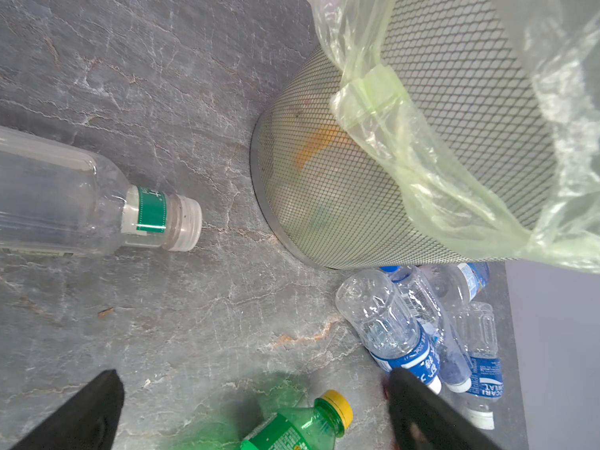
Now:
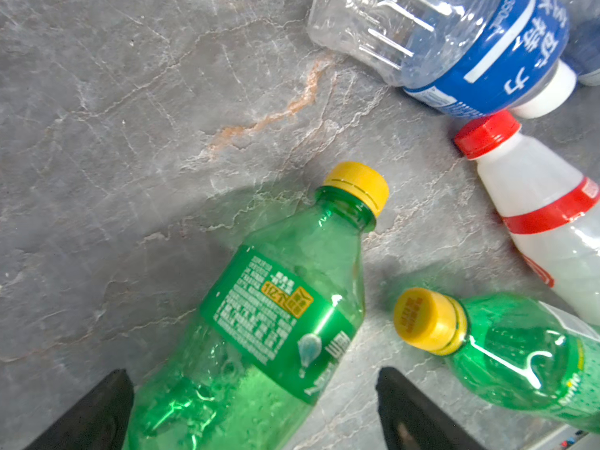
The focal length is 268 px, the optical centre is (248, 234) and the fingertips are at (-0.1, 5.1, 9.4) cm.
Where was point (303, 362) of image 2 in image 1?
out of view
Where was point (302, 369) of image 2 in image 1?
out of view
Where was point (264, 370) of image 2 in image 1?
out of view
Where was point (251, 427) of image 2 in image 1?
out of view
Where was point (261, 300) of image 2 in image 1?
out of view
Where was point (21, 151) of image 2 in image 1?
[194, 308]
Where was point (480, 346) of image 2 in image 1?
out of view
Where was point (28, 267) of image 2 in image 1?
[167, 376]
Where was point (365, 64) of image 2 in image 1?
[352, 327]
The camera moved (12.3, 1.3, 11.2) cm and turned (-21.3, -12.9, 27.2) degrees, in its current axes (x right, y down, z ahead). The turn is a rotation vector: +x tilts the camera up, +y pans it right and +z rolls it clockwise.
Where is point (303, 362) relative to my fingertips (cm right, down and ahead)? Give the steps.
In image 1: out of view, so can't triangulate
Estimated depth ≈ 9.2 cm
Right of the camera ≈ 1.9 cm
Down from the camera ≈ 4.1 cm
From the fingertips = (right, down, depth) - fingertips = (1.9, 4.1, 9.2) - (-0.1, 5.1, 9.4) = (2.0, -1.0, -0.2) cm
If I closed now, would that point be between the fingertips? yes
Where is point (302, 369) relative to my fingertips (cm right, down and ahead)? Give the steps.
In image 1: out of view, so can't triangulate
Estimated depth ≈ 9.2 cm
Right of the camera ≈ 1.8 cm
Down from the camera ≈ 4.3 cm
From the fingertips = (right, down, depth) - fingertips = (1.8, 4.3, 9.2) - (-0.1, 5.1, 9.4) = (1.9, -0.8, -0.2) cm
If I closed now, would that point be between the fingertips? yes
